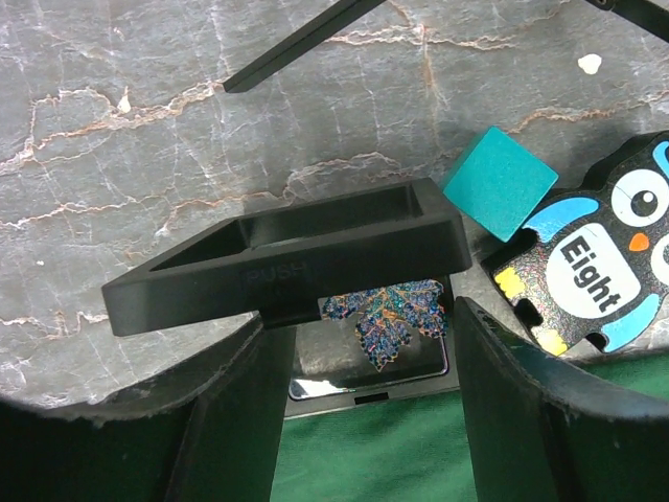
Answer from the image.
**Which lateral direction should the end effector move to get clear of the small open black box at column 285, row 256?
1. right
2. left**
1

**If a person carried the teal cube at column 500, row 183 to the small open black box at column 285, row 256, would they be moving it farther from the camera or closer to the camera?
1. closer
2. farther**
1

**On which side of the teal cube at column 500, row 183 do the gripper's jaws appear in the photo, left or right?
1. right
2. left**
2

**Measured against the brooch at column 390, row 319, does the small open black box at column 285, row 256 sit left or right in the frame?
1. right
2. left**
2

**Up or down in the image: which way must the brooch at column 390, row 319 move to reach the teal cube at column 500, row 183?
1. down
2. up**
2

